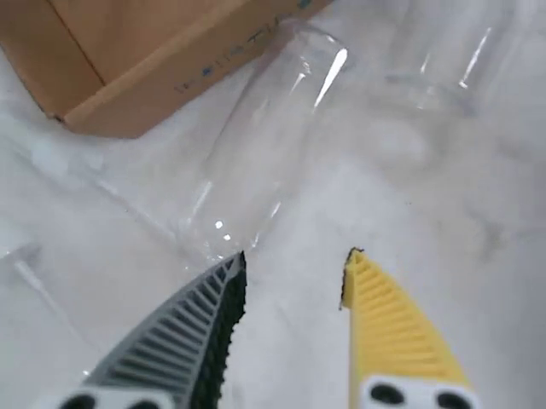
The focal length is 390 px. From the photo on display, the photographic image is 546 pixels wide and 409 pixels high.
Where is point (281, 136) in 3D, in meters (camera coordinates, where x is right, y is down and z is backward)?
(0.006, -0.026, -0.160)

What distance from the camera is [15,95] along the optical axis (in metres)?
0.17

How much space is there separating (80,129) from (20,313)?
11.7 centimetres

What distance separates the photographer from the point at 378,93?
0.15m

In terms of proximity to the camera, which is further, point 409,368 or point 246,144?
point 246,144

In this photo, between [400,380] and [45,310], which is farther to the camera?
[45,310]

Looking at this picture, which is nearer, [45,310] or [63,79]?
[63,79]

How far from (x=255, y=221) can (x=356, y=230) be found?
0.142 ft

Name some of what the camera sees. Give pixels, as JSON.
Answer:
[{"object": "clear bottle", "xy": [257, 145]}]

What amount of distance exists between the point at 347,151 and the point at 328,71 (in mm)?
33

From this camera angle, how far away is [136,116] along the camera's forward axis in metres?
0.14

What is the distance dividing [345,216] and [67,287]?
13.3 cm

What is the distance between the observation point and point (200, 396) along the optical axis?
0.264ft

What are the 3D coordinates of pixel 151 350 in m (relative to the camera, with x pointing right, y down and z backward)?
(-0.026, 0.034, -0.087)

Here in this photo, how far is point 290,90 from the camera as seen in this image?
0.16m

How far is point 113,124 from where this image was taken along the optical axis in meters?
0.14

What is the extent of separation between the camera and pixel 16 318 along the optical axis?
0.19 meters

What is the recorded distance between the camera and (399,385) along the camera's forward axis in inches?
3.02
